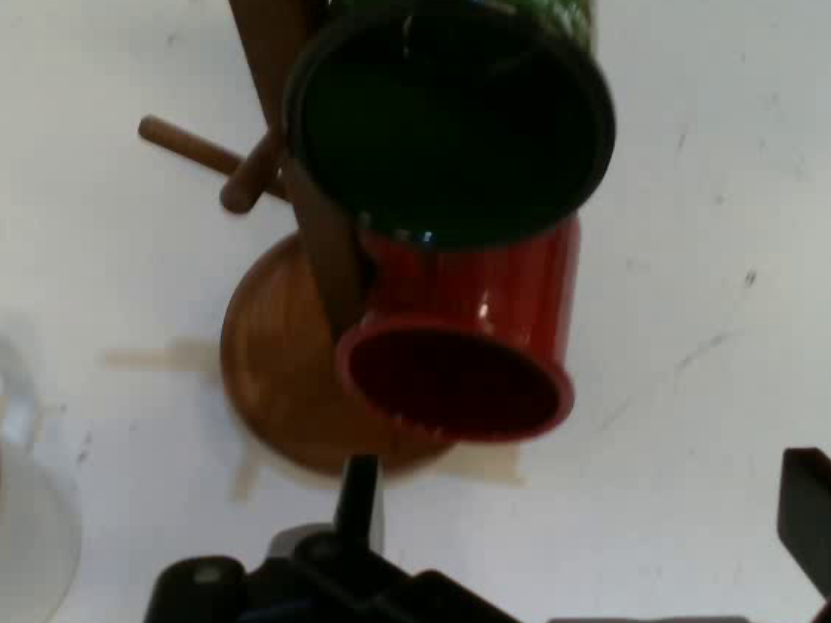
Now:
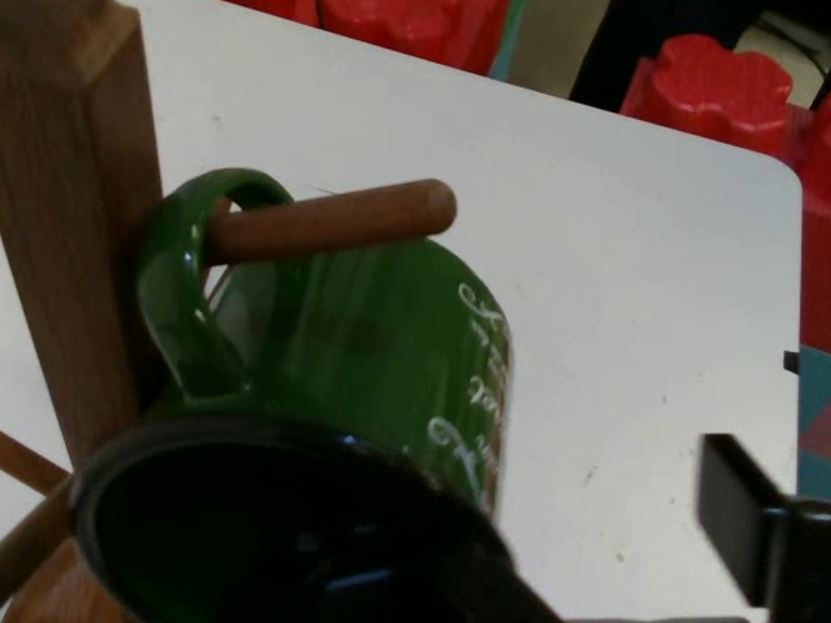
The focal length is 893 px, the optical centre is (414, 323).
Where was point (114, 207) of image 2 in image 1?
out of view
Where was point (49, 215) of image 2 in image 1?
out of view
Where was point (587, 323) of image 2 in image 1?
[660, 6]
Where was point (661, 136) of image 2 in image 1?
out of view
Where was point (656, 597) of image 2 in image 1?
[756, 223]
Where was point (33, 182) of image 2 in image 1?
out of view
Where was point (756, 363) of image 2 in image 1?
[828, 7]
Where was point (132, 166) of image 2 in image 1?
out of view
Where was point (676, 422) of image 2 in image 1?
[757, 76]
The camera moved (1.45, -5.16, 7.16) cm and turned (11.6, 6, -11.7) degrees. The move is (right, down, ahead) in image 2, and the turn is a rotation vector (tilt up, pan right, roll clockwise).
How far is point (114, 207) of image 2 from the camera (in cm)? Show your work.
Same point in image 1: out of view, so can't triangulate
Depth by eye ~ 15.5 cm
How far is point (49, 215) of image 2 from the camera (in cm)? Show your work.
Same point in image 1: out of view, so can't triangulate
Depth by eye ~ 15.4 cm
